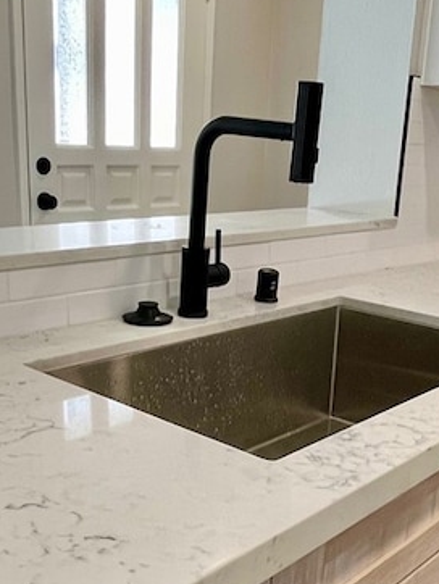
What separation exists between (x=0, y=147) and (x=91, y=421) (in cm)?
239

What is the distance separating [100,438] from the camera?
2.72ft

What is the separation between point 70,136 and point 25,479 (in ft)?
9.03

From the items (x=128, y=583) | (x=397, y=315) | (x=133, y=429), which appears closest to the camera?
(x=128, y=583)

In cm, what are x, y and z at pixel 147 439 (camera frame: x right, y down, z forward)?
(-8, 16, 82)

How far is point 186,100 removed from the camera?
12.4 ft

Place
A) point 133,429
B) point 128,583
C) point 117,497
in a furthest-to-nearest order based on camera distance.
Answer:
1. point 133,429
2. point 117,497
3. point 128,583

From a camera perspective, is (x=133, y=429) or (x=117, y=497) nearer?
(x=117, y=497)

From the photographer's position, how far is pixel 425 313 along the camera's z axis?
149 centimetres

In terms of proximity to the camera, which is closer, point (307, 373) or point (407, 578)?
point (407, 578)

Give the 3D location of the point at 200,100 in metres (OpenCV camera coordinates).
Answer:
(-0.08, -0.91, 3.86)

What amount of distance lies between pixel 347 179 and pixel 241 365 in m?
0.82

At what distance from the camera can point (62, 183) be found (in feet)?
10.8

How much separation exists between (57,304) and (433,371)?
74 cm

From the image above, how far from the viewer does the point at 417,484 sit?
0.87 meters

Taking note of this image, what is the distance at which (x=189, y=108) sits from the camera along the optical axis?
12.5ft

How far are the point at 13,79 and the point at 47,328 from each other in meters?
2.07

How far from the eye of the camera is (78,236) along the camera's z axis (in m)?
1.37

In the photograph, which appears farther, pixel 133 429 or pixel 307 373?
pixel 307 373

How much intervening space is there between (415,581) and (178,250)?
725mm

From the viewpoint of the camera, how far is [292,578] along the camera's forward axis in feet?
2.33

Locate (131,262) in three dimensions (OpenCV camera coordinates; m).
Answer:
(-0.15, -0.05, 1.35)

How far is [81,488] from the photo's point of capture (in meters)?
0.71
